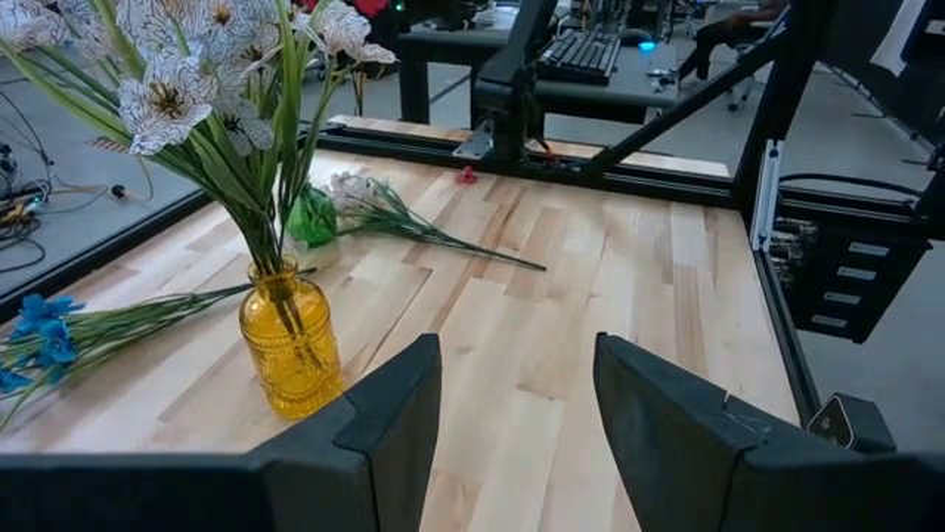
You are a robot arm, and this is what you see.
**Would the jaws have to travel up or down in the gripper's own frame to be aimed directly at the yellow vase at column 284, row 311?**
In the gripper's frame, pointing straight at the yellow vase at column 284, row 311 requires the gripper to move down.

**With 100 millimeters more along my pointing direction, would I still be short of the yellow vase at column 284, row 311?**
yep

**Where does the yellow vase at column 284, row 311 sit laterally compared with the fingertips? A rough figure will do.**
15 centimeters to the left to line up with the yellow vase at column 284, row 311.

